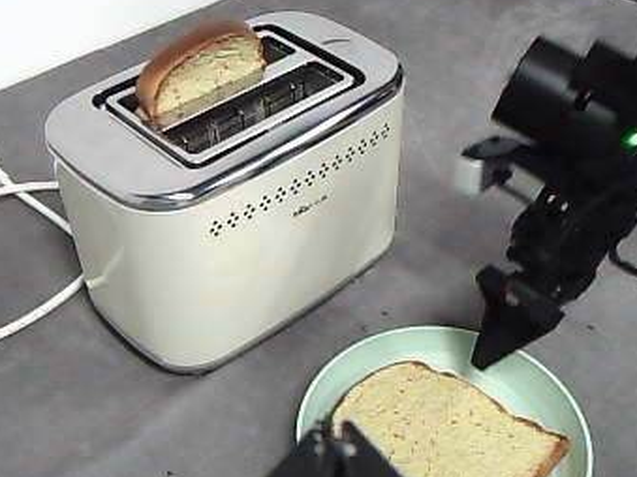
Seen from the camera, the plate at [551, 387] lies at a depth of 61.0 cm.
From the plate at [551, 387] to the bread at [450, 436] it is 8.6 cm.
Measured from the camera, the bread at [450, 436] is 58.6 cm away.
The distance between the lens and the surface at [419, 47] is 101.1 cm.
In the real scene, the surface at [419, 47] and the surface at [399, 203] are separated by 29.1 cm, point to point.
